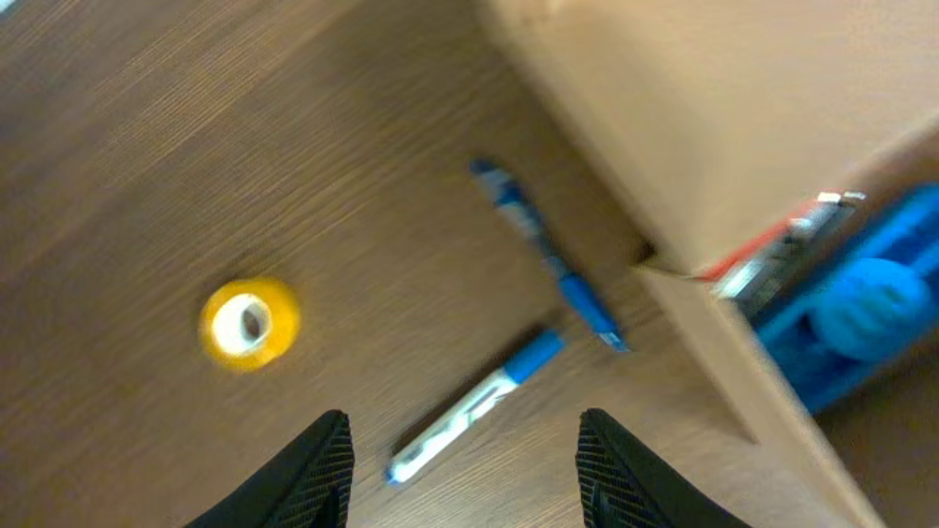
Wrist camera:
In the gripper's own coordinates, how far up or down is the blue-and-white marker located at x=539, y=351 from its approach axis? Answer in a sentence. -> Shift 0.099 m down.
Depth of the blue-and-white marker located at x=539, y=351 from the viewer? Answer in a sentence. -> It's about 0.284 m away.
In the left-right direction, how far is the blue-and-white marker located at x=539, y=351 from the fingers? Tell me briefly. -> About 0.042 m to the right, I think.
